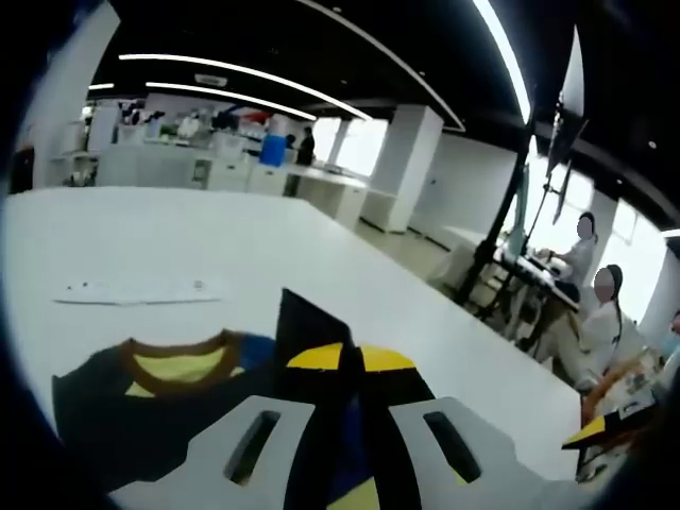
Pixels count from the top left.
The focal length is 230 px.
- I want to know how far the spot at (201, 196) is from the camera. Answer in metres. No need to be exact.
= 0.61
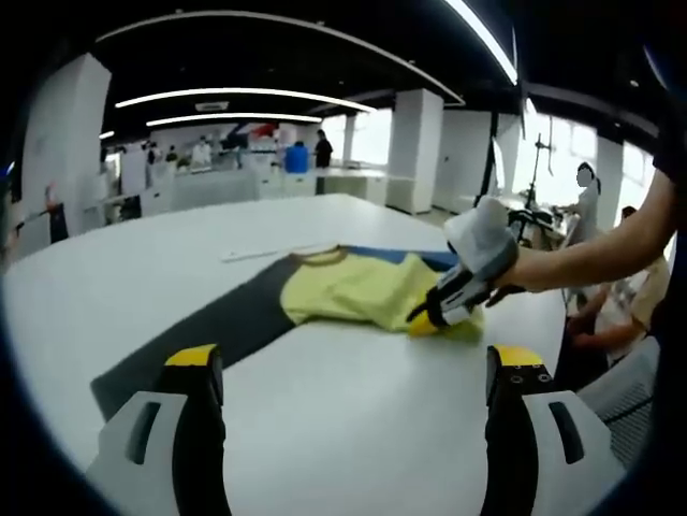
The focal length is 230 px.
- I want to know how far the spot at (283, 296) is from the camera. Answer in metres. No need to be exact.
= 0.36
